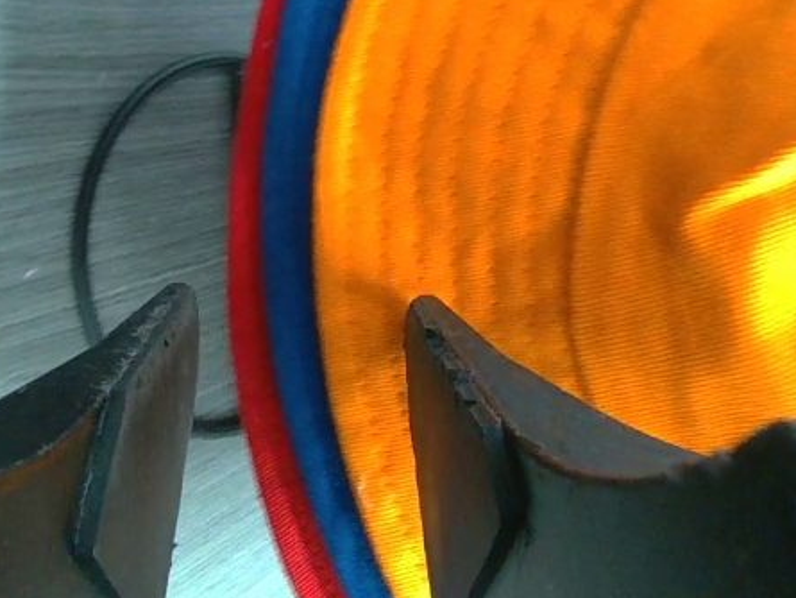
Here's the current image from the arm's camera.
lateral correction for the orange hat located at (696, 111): Right.
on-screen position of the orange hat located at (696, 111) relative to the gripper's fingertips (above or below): Above.
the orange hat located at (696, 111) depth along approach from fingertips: 1 centimeter.
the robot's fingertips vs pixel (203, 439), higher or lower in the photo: Higher.
